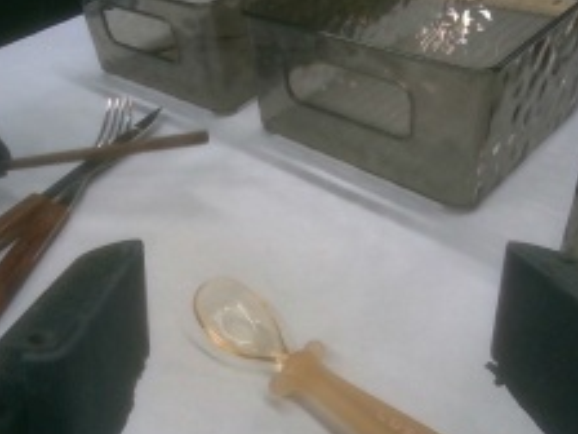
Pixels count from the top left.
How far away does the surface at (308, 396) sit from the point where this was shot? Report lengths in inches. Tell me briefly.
In this image, the depth of the surface at (308, 396) is roughly 8.3 inches.
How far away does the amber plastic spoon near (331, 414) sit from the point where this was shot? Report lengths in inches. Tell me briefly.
In this image, the depth of the amber plastic spoon near (331, 414) is roughly 8.1 inches.
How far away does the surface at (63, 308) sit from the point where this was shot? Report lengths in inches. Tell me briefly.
In this image, the depth of the surface at (63, 308) is roughly 2.9 inches.
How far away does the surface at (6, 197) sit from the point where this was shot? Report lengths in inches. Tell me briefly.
In this image, the depth of the surface at (6, 197) is roughly 13.2 inches.
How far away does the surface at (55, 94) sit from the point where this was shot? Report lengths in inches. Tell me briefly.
In this image, the depth of the surface at (55, 94) is roughly 17.3 inches.
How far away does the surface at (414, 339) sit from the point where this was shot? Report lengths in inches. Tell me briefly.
In this image, the depth of the surface at (414, 339) is roughly 9.0 inches.
